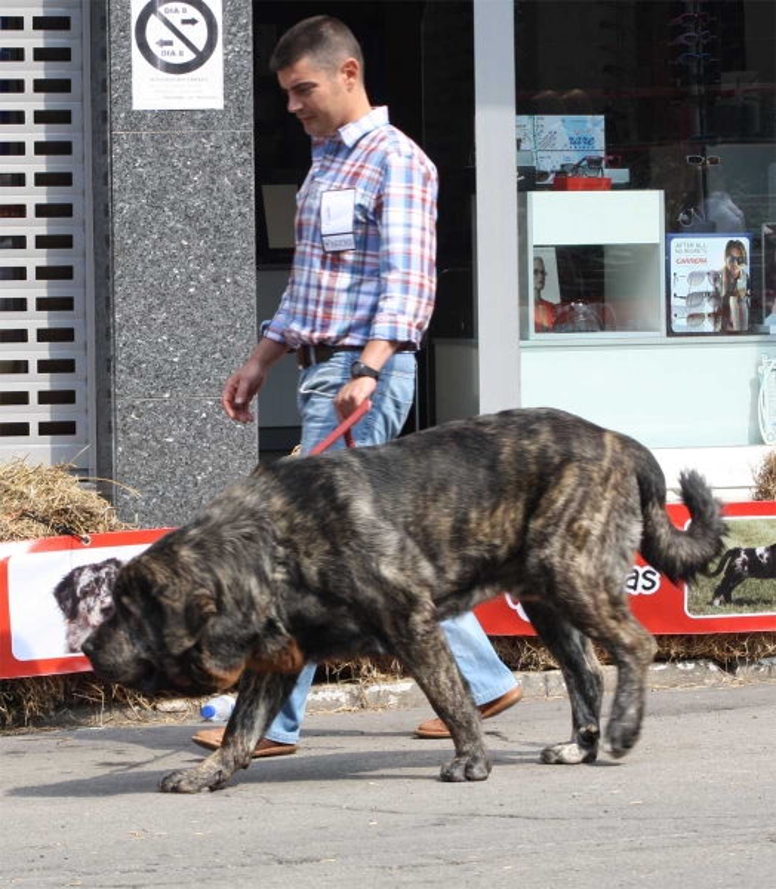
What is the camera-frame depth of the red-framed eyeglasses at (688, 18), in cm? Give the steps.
Edges: (670, 20), (711, 19)
Real span across the view ≈ 22.6 cm
Span in the image = √((711 - 670)² + (20 - 19)²) = 41 px
Focal length ≈ 3360 px
Distance from the camera = focal length × real span / span in the image = 3360 × 22.6 / 41 = 1852.1 cm
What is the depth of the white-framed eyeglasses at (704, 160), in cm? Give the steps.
Edges: (685, 159), (720, 161)
Real span across the view ≈ 19.0 cm
Span in the image = √((720 - 685)² + (161 - 159)²) = 35 px
Distance from the camera = focal length × real span / span in the image = 3360 × 19.0 / 35 = 1824.0 cm
